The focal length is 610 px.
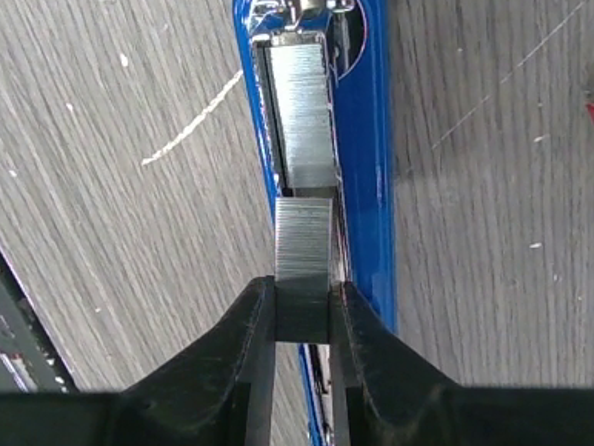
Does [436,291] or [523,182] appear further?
[436,291]

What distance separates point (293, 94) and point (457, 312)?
0.332ft

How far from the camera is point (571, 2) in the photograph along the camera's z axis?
0.140 metres

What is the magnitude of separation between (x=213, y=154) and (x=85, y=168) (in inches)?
1.60

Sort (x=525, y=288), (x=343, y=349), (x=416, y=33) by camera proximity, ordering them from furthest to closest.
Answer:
(x=525, y=288)
(x=416, y=33)
(x=343, y=349)

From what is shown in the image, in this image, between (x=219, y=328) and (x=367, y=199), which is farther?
(x=367, y=199)

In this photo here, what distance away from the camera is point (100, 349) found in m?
0.225

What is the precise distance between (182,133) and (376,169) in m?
0.056

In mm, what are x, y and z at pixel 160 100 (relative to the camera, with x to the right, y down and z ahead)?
(-38, -34, 168)

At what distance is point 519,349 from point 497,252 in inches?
1.60

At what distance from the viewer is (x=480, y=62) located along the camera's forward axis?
15.0 cm

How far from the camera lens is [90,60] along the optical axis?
0.164 metres

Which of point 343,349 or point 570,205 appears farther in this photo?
point 570,205

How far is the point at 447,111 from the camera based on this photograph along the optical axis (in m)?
0.158

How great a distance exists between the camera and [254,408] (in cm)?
8.3

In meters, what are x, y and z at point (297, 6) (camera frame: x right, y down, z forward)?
(0.000, -0.050, 0.139)

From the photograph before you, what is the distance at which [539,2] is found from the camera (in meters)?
0.141

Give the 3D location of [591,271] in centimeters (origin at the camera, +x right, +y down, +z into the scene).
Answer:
(8.8, 1.5, 17.8)

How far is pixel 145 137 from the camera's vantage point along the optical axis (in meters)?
0.175

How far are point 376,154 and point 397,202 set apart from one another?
2.2cm

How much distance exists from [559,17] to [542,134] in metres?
0.030

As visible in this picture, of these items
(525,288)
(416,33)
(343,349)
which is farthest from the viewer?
(525,288)

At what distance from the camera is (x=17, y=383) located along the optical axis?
24.2 centimetres
